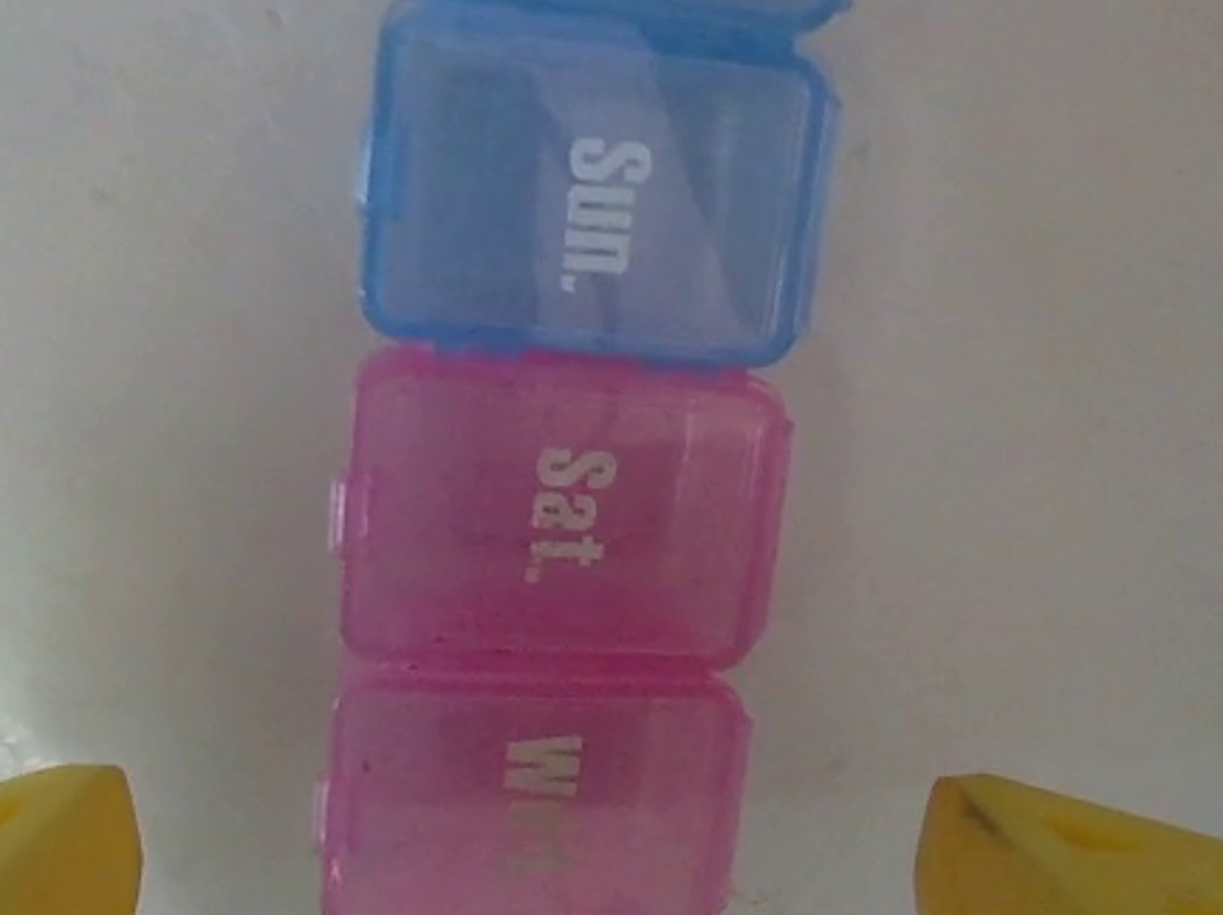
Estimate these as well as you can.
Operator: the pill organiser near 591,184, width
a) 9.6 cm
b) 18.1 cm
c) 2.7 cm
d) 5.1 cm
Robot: c) 2.7 cm
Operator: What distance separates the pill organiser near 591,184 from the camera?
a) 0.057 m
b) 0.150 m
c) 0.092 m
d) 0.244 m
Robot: c) 0.092 m
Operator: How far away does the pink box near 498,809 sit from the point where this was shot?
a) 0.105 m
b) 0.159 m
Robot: a) 0.105 m
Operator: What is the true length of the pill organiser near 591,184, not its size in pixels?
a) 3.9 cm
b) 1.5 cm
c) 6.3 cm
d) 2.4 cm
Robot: a) 3.9 cm
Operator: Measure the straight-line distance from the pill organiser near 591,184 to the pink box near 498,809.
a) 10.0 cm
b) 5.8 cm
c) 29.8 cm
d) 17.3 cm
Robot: b) 5.8 cm
